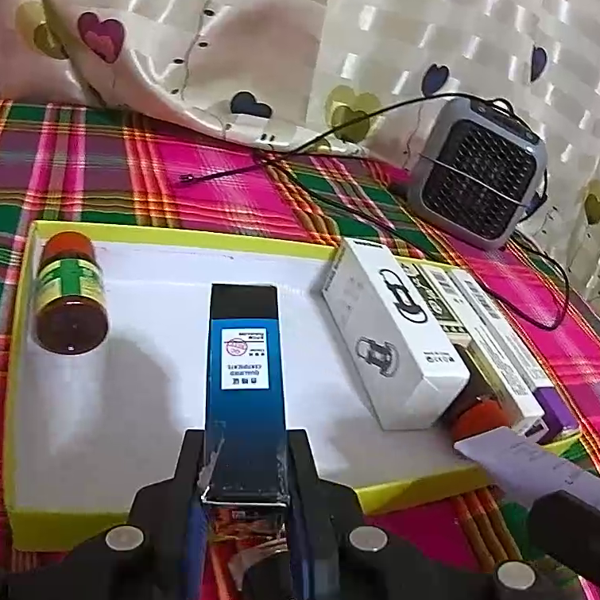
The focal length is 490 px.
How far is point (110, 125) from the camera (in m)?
0.42
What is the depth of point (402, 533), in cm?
18.6
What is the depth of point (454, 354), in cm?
21.5
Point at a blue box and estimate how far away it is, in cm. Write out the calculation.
Location: (244, 438)
Opposite edges: (206, 402), (284, 405)
Size in pixels = √((284 − 206)² + (405 − 402)²) = 78 px
Physical size ≈ 1.6 cm
Depth = focal length × physical size ÷ size in pixels = 490 × 1.6 ÷ 78 = 10.1 cm
